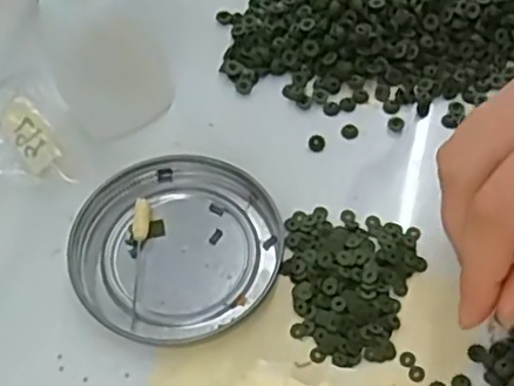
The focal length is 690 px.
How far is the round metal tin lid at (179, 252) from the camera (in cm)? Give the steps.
Edge pixels: (66, 249), (283, 249)
Real size: about 8.5 cm
Size in the image = 283 - 66 = 217 px
Depth = focal length * real size / size in the image = 690 * 8.5 / 217 = 27.0 cm
